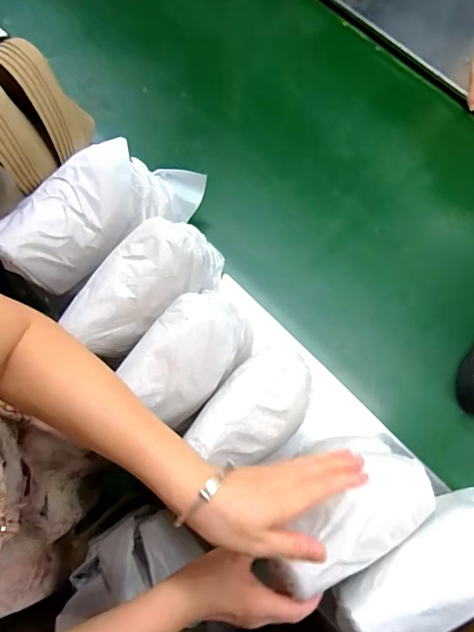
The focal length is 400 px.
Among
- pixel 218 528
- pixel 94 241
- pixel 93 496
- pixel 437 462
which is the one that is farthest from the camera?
pixel 93 496

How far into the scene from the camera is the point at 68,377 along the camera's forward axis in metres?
0.327

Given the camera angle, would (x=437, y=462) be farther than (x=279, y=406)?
Yes

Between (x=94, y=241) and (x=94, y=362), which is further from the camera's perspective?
(x=94, y=241)

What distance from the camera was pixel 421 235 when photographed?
0.660 meters

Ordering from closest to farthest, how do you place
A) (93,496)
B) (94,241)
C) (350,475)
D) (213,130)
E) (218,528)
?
(218,528), (350,475), (94,241), (213,130), (93,496)

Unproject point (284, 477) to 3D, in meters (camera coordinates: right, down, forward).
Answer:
(0.039, 0.135, 0.321)

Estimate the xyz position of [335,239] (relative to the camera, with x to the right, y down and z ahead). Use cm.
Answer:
(17.0, -13.1, 68.6)

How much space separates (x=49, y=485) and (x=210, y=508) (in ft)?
1.650

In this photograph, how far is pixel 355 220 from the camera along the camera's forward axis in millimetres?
687

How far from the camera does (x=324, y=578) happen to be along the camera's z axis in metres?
0.357

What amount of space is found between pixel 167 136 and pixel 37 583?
2.661ft

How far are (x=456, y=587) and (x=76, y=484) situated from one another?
0.682m

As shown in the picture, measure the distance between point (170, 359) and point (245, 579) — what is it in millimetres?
225

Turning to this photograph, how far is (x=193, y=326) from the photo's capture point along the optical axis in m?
0.443

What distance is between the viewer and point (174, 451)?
325 millimetres

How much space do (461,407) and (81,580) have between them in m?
0.706

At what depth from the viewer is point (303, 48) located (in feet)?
2.718

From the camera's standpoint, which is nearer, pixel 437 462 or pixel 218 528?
pixel 218 528

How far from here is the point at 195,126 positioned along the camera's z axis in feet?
2.527

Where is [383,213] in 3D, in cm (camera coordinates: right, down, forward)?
(25.1, -17.4, 68.2)

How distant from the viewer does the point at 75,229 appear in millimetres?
484

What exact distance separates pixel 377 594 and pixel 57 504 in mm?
563
